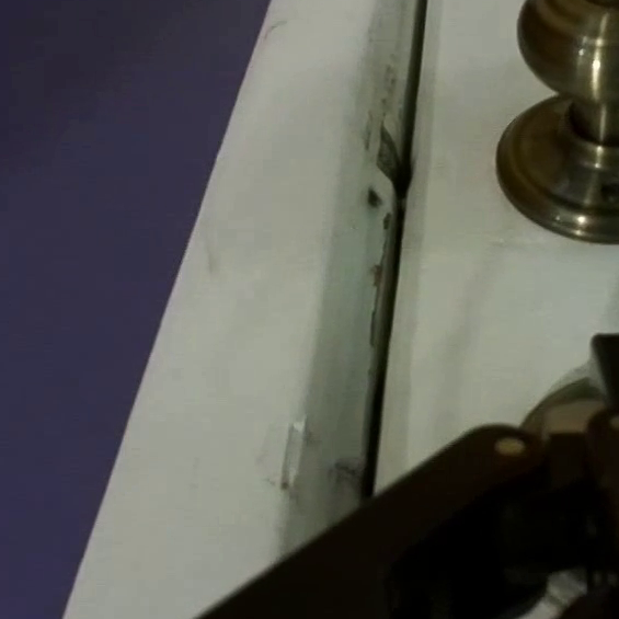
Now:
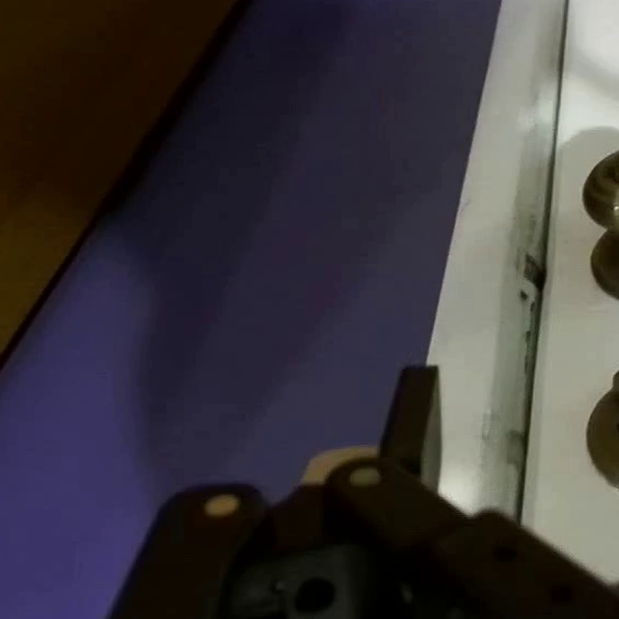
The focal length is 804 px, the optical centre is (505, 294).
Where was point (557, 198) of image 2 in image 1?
[433, 50]
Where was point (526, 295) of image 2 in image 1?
[378, 198]
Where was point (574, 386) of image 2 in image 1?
[465, 386]
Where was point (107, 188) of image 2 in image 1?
out of view
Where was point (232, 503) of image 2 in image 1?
on the gripper
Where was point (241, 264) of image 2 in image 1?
out of view
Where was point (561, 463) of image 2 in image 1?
hidden
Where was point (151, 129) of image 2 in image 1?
out of view
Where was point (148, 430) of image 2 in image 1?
out of view
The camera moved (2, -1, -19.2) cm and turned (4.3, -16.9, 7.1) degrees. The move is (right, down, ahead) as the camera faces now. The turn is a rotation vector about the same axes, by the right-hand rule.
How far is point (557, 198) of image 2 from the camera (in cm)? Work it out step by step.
Match in image 1: (433, 50)
Lens distortion: small
Without the rotation = (433, 50) rotated by (-4.3, 16.9, -7.1) degrees = (645, 108)
Parallax in y = 108 - 198 = -90 px
Pixels from centre = 108 - 294 = -186 px
Depth = (focal length * move down - pixels from centre * move ahead) / parallax = (804 * (-1) - (-186) * (-19.2)) / (-90) = (-804 - 3571.2) / (-90) = -4375.2 / (-90) = 48.6 cm
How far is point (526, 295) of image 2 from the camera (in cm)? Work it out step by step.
Match in image 1: (378, 198)
Lens distortion: small
Without the rotation = (378, 198) rotated by (-4.3, 16.9, -7.1) degrees = (609, 261)
Parallax in x = 609 - 526 = 83 px
Pixels from centre = 609 - 505 = 104 px
Depth = (focal length * move right - pixels from centre * move ahead) / parallax = (804 * 2 - 104 * (-19.2)) / 83 = (1608 - (-1996.8)) / 83 = 3604.8 / 83 = 43.4 cm
